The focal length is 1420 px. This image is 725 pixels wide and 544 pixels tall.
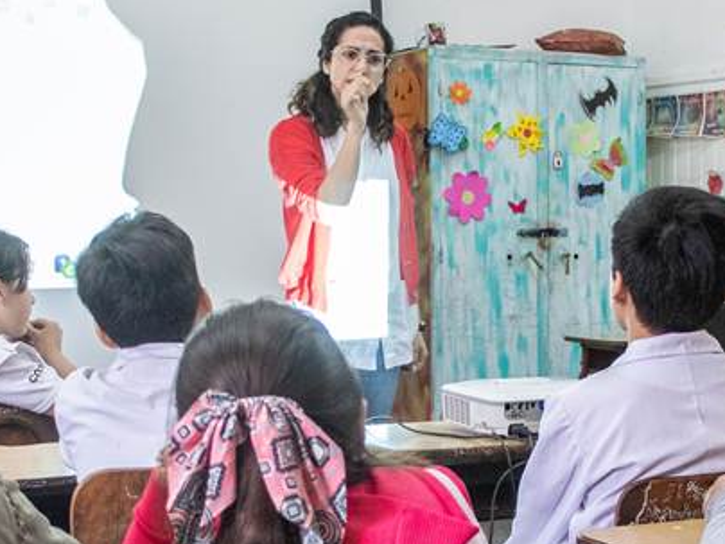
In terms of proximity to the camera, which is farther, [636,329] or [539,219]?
[539,219]

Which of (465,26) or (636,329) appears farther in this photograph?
(465,26)

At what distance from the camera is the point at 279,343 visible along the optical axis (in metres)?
1.32

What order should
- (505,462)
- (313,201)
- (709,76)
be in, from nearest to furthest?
1. (505,462)
2. (313,201)
3. (709,76)

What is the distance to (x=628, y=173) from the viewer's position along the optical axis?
6235 millimetres

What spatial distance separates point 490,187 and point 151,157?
1437 mm

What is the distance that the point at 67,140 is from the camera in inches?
199

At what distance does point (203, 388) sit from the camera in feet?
4.41

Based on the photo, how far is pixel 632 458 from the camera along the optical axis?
223 centimetres

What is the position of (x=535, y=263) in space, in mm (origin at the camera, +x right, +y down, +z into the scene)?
(723, -35, 5998)

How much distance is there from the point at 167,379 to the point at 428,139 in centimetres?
338

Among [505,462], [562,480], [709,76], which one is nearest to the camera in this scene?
[562,480]

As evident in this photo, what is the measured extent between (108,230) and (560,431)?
90 centimetres

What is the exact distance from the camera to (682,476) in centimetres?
212

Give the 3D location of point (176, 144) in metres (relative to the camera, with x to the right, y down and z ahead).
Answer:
(-0.71, -0.48, 5.38)

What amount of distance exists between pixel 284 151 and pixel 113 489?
2320mm

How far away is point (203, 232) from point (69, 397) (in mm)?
2981

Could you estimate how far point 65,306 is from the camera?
527 cm

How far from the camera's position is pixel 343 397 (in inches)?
52.4

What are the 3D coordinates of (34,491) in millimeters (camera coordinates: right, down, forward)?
(-581, 388, 2480)

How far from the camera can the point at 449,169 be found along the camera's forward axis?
228 inches

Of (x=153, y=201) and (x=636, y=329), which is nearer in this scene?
(x=636, y=329)

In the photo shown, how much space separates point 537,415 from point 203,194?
2737mm
